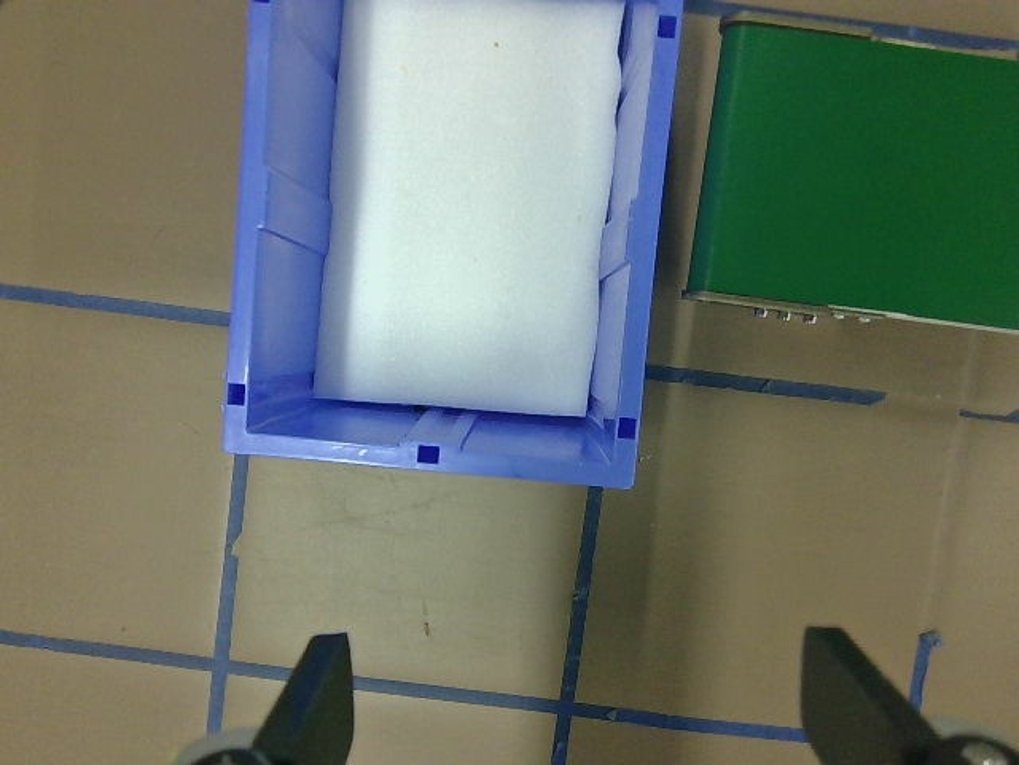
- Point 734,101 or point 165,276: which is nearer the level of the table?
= point 165,276
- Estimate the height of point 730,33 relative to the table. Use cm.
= 6.4
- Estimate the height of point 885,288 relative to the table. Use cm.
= 7.0
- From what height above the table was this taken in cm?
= 49.1
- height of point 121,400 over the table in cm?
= 0.0
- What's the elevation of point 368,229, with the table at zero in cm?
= 3.7
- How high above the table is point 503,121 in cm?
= 3.6
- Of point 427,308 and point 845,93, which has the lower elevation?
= point 427,308
